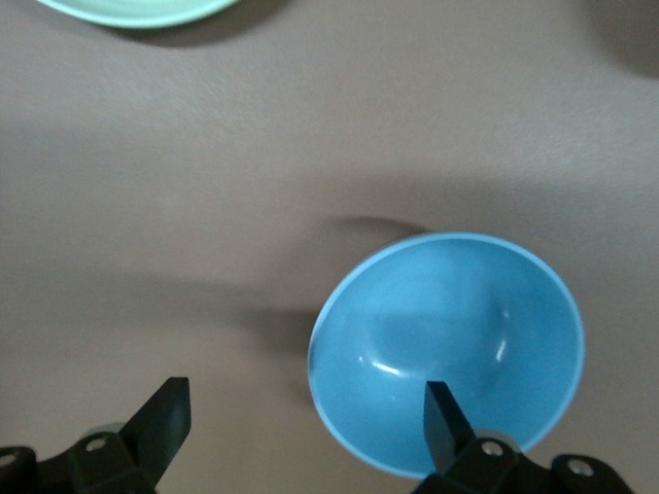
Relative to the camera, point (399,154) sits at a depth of 22.5 cm.
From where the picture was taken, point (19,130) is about 22.2 cm away.
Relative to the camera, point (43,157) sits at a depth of 22.6 cm.
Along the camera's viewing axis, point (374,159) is 22.5 cm out.
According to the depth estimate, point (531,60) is 21.2 cm from the camera.
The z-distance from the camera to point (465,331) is 24.5 cm.
